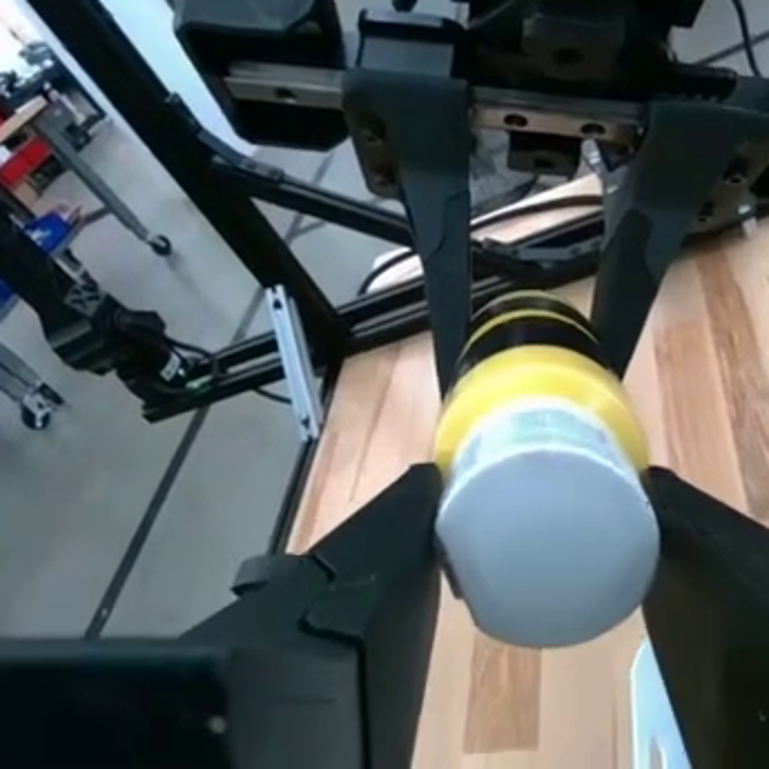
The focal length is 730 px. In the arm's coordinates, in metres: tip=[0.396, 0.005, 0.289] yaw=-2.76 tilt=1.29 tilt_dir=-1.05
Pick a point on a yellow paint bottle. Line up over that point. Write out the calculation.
Yellow paint bottle: at (547, 527)
Where the gripper would land: (540, 496)
Offset right in the picture ≈ 0.006 m
Offset up in the picture ≈ -0.020 m
Picture right, in the arm's axes = (cos(yaw), sin(yaw)) = (cos(-2.76), sin(-2.76)) = (-0.928, -0.372)
Picture up, in the arm's axes = (-sin(yaw), cos(yaw)) = (0.372, -0.928)
Move = offset right * picture right + offset up * picture up = 0.006 * (-0.928, -0.372) + (-0.020) * (0.372, -0.928) = (-0.013, 0.016) m
Goal = tip + move = (0.396, 0.005) + (-0.013, 0.016) = (0.383, 0.021) m
Length of the move = sqrt((-0.013)^2 + 0.016^2) = 0.021 m
Lined up to begin with (within 0.02 m)? 0.021 >= 0.02, so no
